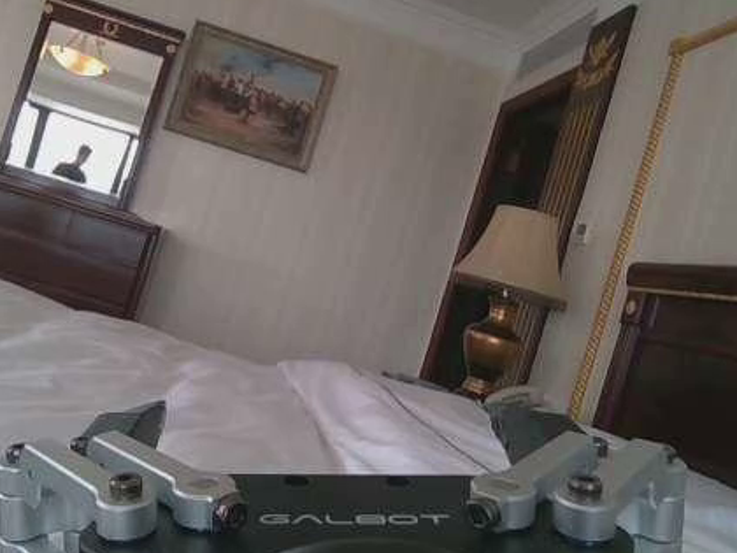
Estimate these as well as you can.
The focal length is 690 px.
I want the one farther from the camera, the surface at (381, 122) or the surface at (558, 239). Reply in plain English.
The surface at (381, 122), I'd say.
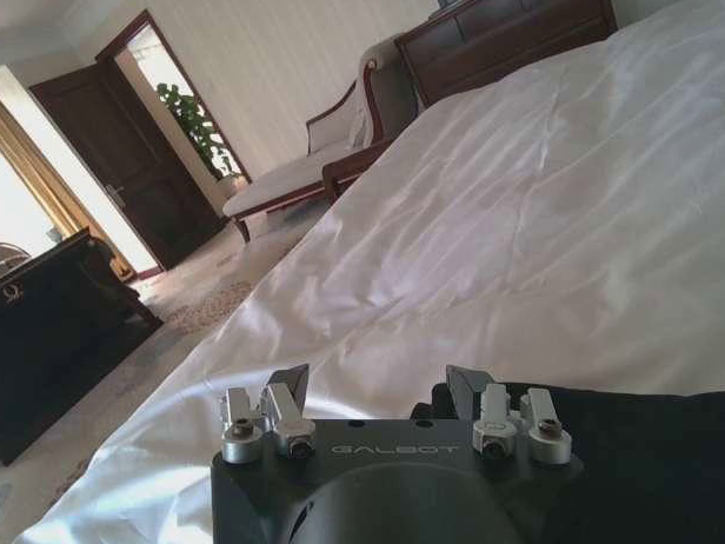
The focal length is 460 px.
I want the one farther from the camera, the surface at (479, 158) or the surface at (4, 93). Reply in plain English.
The surface at (4, 93), I'd say.
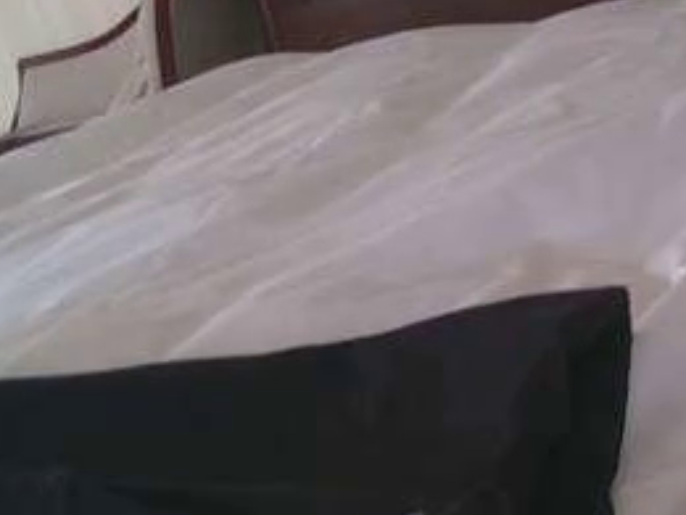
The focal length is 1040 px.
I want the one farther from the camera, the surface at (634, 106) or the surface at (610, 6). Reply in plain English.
The surface at (610, 6), I'd say.
